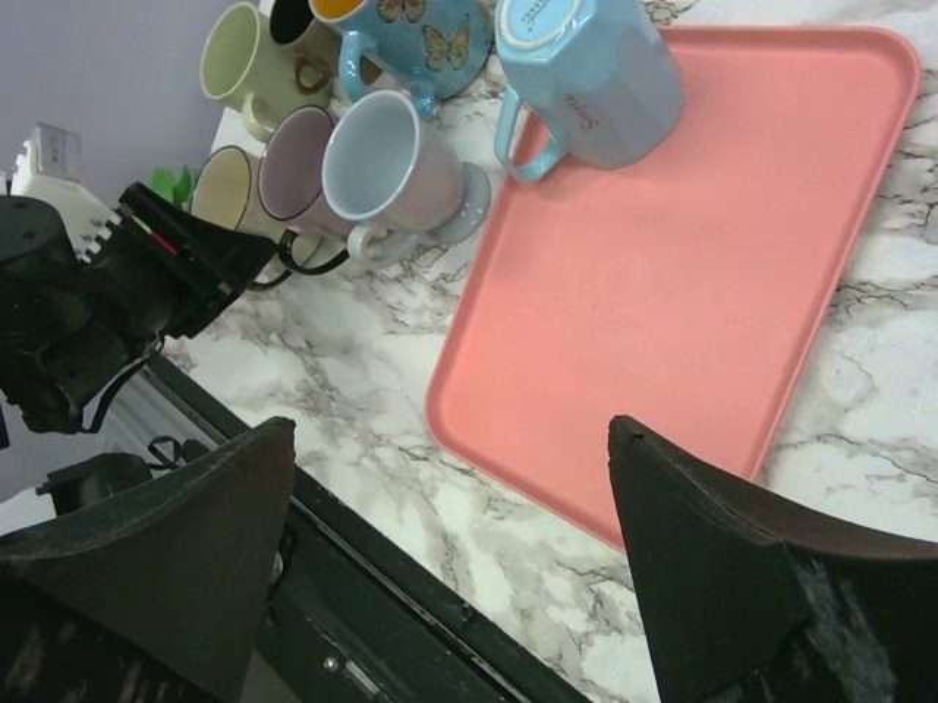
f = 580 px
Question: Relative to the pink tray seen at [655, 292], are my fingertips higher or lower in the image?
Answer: In the image, the fingertips appear lower than the pink tray seen at [655, 292].

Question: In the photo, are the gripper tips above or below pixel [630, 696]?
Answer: In the photo, the gripper tips are above pixel [630, 696].

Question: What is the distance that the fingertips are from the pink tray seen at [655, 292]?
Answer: It's 0.236 m.

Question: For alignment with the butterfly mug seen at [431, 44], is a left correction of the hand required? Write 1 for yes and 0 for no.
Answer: 1

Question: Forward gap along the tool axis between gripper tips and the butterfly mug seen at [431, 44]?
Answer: Close to 0.348 m.

